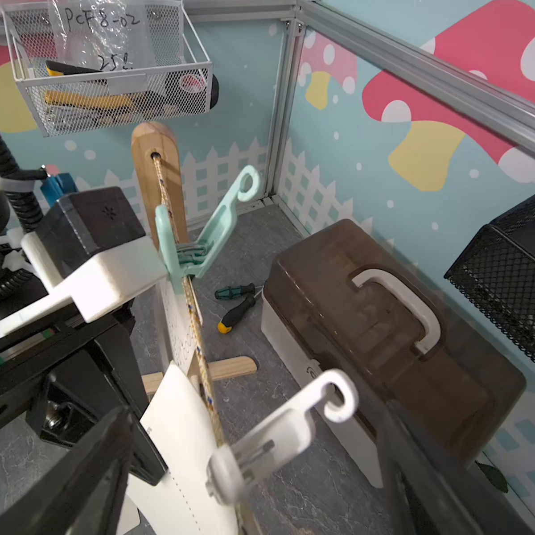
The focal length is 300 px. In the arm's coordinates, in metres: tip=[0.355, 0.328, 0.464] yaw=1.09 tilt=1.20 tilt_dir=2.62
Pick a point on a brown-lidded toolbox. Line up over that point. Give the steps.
Brown-lidded toolbox: pixel (362, 318)
Where the gripper would land: (251, 431)
Offset right in the picture ≈ 0.172 m
Offset up in the picture ≈ 0.185 m
Picture right, in the arm's axes = (cos(yaw), sin(yaw)) = (cos(1.09), sin(1.09)) = (0.462, 0.887)
Picture up, in the arm's axes = (-sin(yaw), cos(yaw)) = (-0.887, 0.462)
Move = offset right × picture right + offset up × picture up = 0.172 × (0.462, 0.887) + 0.185 × (-0.887, 0.462) = (-0.085, 0.238) m
Target = tip + move = (0.355, 0.328) + (-0.085, 0.238) = (0.270, 0.566) m
Distance to move = √((-0.085)² + 0.238²) = 0.253 m
Already lined up (within 0.02 m)? 0.253 ≥ 0.02, so no
